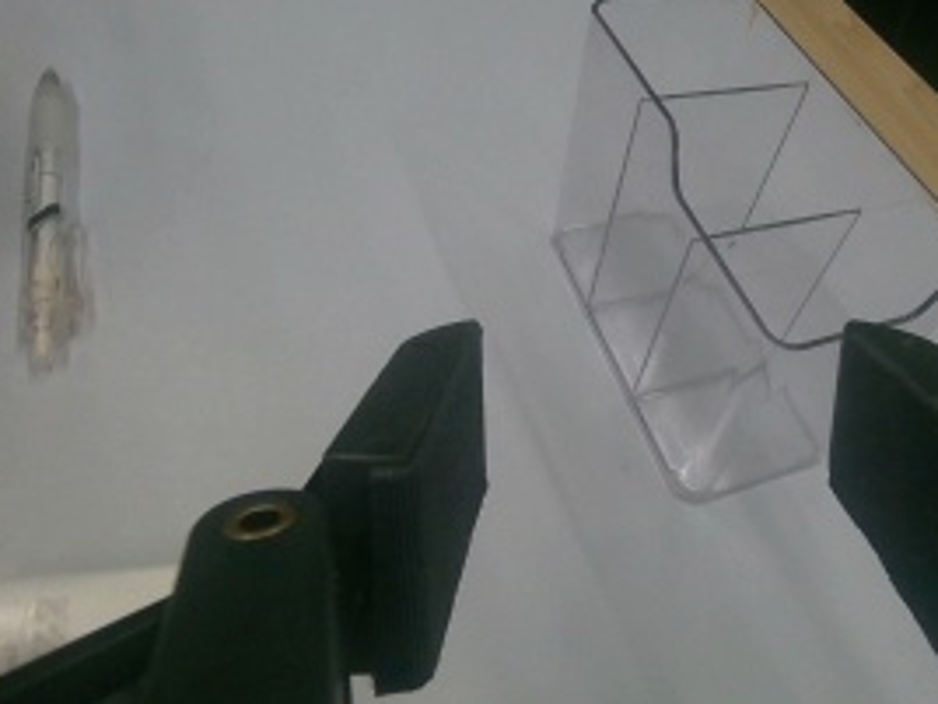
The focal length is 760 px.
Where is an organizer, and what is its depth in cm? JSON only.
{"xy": [754, 232], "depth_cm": 21.7}
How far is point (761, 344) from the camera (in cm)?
19.0
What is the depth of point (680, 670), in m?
0.215
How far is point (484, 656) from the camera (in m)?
0.208
